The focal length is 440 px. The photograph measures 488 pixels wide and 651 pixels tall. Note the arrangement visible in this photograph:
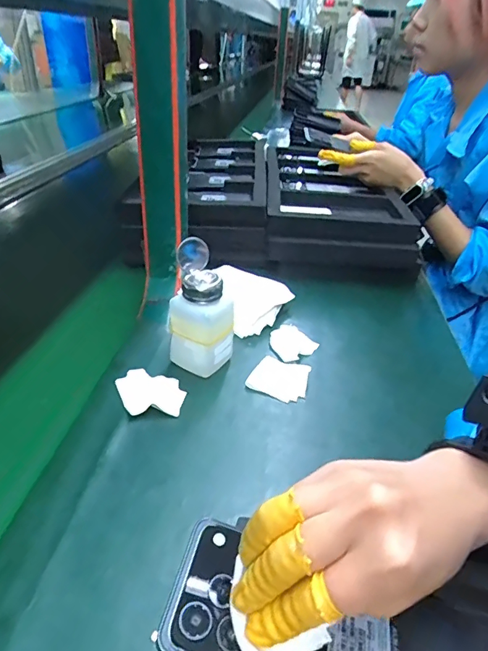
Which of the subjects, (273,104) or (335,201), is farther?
(273,104)

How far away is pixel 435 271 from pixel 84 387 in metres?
0.674

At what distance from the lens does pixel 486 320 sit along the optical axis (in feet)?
2.657

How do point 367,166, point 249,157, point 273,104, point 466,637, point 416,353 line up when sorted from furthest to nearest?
point 273,104
point 249,157
point 367,166
point 416,353
point 466,637

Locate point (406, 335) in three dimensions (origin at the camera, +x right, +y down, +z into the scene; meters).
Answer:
(0.203, 0.013, 0.552)

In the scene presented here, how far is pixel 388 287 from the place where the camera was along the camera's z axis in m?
0.619

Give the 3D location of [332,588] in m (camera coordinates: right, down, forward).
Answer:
(0.039, 0.117, 0.197)

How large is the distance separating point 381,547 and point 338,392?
26.8 centimetres

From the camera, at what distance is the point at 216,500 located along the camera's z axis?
1.150 feet

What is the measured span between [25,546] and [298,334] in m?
0.330

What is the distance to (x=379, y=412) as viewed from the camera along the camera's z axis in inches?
17.33

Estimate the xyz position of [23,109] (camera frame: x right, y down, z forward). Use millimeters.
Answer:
(-1066, -1042, 2135)

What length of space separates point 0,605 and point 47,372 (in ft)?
0.720

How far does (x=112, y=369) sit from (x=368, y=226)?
1.310 ft

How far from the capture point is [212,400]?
437mm

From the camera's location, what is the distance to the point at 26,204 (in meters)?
0.676

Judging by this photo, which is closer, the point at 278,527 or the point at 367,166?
the point at 278,527

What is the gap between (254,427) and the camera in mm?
411

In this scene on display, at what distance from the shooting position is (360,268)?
61.9cm

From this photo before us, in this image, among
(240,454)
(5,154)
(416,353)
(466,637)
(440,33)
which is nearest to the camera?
(466,637)

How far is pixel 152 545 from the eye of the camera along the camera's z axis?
0.315 meters

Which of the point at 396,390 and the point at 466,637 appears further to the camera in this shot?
the point at 396,390

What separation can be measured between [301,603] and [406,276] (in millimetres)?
504
